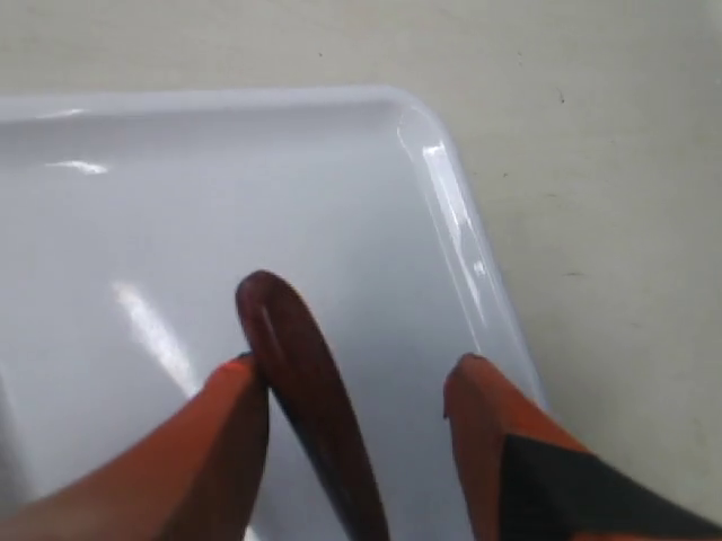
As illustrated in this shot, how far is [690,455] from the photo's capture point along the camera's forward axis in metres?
0.288

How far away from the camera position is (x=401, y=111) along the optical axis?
227 mm

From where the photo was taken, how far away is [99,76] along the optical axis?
0.162 m

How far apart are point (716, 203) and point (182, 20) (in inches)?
14.18

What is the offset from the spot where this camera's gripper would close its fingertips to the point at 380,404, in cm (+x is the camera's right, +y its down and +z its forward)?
(0.6, 2.3, 7.1)

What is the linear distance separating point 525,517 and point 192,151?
5.56 inches

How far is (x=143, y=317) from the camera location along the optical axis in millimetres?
157

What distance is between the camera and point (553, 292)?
25.8cm

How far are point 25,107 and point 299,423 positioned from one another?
0.368ft

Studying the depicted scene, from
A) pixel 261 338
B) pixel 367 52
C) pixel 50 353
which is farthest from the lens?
pixel 367 52

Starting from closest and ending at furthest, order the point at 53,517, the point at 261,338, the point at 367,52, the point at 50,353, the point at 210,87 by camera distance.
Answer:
the point at 53,517 < the point at 261,338 < the point at 50,353 < the point at 210,87 < the point at 367,52

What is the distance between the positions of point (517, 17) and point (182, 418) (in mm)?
271

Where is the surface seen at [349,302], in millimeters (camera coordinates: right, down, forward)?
(-3, 20, 195)

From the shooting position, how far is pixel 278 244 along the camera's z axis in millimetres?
185

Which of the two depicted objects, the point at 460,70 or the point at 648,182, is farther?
the point at 648,182

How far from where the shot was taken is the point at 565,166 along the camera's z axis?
28.6 centimetres

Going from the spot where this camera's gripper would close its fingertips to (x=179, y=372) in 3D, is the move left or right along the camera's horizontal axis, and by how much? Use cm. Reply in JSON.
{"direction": "left", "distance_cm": 5.2}

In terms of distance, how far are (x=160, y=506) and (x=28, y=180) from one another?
11.6 centimetres

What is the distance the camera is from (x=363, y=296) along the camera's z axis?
199 mm

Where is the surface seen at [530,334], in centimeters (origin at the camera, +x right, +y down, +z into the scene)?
(7.5, 3.9, 24.3)

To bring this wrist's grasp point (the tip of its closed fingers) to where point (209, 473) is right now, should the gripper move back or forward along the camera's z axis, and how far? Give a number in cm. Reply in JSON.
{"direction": "back", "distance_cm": 4.2}

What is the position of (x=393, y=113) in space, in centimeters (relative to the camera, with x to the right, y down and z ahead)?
(1.4, -5.4, 22.5)

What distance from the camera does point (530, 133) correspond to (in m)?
0.275

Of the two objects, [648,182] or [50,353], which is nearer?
[50,353]

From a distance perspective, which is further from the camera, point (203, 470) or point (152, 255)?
point (152, 255)

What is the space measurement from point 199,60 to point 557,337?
0.617ft

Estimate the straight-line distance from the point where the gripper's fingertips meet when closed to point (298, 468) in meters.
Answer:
0.061
